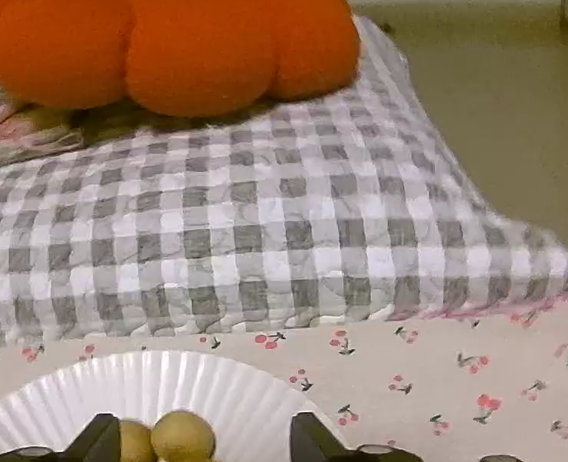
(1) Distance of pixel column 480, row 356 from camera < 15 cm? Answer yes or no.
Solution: No
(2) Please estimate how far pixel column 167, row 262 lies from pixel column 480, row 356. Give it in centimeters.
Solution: Around 19.5 cm
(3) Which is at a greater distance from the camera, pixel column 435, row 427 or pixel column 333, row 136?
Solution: Pixel column 333, row 136
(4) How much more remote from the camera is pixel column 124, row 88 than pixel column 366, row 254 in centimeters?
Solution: Around 7.5 cm
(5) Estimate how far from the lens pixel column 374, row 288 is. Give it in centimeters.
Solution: Around 33.9 cm
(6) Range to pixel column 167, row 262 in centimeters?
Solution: Around 34.5 cm
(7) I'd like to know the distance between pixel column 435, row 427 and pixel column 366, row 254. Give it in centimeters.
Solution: Around 11.0 cm
